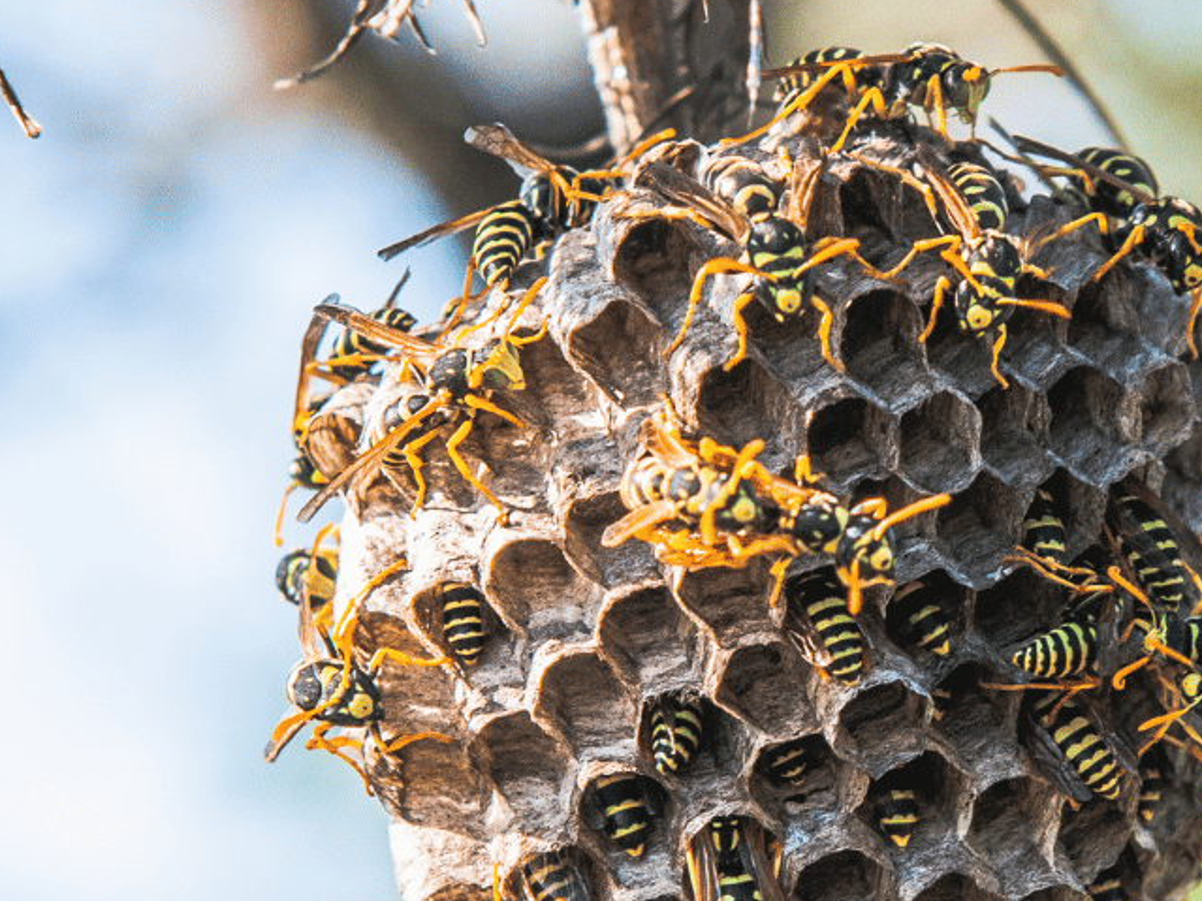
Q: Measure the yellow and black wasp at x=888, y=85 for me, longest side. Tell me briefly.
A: Probably 0.02 m.
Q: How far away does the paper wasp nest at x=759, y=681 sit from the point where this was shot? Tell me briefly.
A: Roughly 0.11 m from the viewpoint.
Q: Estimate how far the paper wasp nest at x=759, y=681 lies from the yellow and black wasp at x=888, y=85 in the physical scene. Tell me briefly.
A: Best guess: 0.04 m.
